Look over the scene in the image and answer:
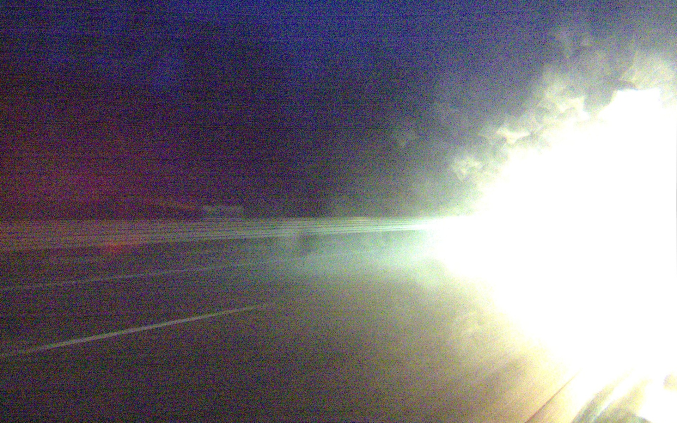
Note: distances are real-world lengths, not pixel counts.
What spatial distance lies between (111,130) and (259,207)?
9210 mm

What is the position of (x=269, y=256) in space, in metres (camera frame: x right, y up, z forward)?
(-1.95, -1.42, 10.61)

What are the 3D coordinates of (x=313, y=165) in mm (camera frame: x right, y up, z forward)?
(-1972, 3841, 33571)

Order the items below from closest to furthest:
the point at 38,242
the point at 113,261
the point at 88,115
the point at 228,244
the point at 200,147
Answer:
the point at 38,242
the point at 113,261
the point at 228,244
the point at 88,115
the point at 200,147

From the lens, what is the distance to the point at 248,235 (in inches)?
512

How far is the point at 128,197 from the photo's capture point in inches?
674

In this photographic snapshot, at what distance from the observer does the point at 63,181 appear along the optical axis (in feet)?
52.1

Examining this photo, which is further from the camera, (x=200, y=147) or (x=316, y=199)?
(x=200, y=147)

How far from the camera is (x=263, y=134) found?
27798 millimetres

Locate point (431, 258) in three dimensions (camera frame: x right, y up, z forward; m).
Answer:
(2.94, -1.48, 10.53)

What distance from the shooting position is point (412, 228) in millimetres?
19338

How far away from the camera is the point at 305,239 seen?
49.8ft

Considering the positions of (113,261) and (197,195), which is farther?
(197,195)

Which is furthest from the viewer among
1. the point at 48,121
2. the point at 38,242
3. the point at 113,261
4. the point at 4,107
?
the point at 48,121

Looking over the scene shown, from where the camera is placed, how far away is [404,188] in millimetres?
29423

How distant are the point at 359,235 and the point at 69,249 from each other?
11204 millimetres

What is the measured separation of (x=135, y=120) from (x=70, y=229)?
40.8ft

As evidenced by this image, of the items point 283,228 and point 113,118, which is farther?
point 113,118

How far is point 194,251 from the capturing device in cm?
1176

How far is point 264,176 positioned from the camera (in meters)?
23.1

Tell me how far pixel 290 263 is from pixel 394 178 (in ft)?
71.6

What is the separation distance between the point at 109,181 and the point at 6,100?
486 cm

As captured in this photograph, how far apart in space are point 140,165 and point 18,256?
13867 mm
